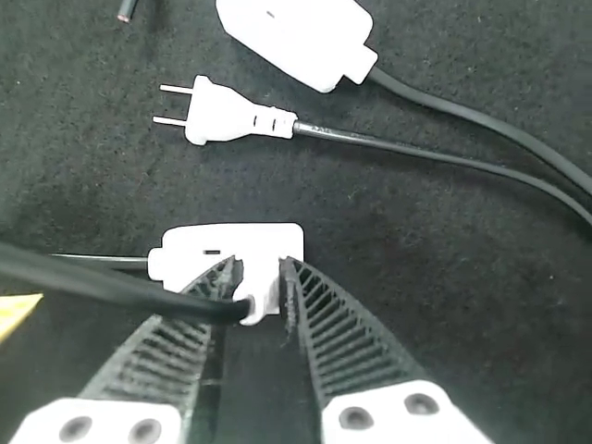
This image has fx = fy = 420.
Q: What depth would a depth sensor at the camera report for the surface at (x=488, y=81)? In cm, please. Tell me briefly.
A: It's 14.9 centimeters away.
Q: In this picture, how far from the camera is the surface at (x=201, y=16)? In cm, please. Tell me briefly.
A: Its depth is about 15.8 centimeters.
Q: Let me know the depth of the surface at (x=532, y=154). In cm, please. Tell me briefly.
A: Roughly 14.4 centimeters from the viewpoint.
Q: What's the camera's distance to the surface at (x=242, y=103)? In cm, please. Tell me briefly.
A: It's about 15.0 centimeters away.
Q: what is distance of the surface at (x=409, y=242) to the camera
In cm, please. Tell me briefly.
A: Around 15.0 centimeters.
